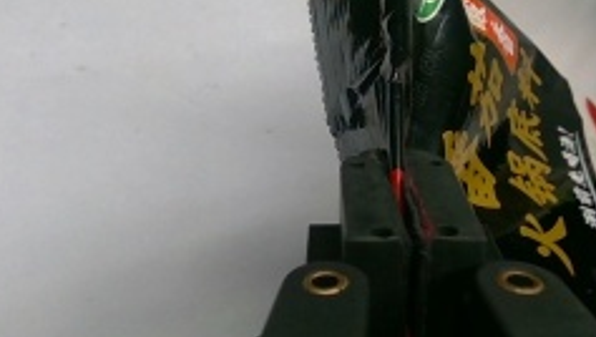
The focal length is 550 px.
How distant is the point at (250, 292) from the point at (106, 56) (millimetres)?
121 mm.
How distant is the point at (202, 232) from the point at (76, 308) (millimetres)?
48 mm.
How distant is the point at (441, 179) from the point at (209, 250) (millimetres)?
123 mm.
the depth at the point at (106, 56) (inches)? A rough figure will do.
9 in.
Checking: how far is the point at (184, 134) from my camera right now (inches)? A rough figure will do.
9 in.
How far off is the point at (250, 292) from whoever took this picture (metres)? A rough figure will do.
0.19 m.
